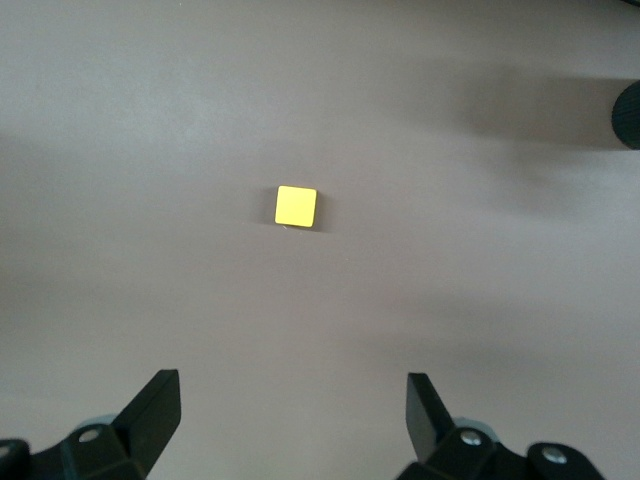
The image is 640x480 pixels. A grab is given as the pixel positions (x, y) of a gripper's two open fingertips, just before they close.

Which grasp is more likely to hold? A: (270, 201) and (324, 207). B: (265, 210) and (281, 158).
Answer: A

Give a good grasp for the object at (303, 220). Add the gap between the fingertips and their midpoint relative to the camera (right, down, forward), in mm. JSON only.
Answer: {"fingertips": [[272, 202], [322, 208]], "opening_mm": 71, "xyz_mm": [-35, -50, 543]}

